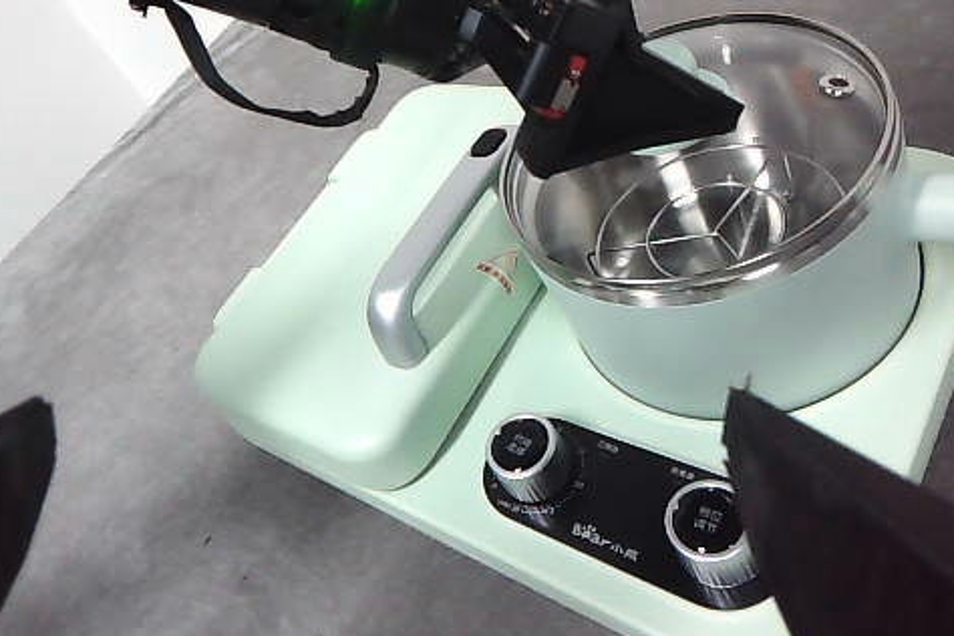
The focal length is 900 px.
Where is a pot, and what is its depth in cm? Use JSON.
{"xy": [741, 224], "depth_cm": 38.3}
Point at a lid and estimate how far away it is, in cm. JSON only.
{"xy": [679, 224], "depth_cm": 39.8}
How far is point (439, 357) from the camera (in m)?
0.435
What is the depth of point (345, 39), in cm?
31.7
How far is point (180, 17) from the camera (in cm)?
32.9
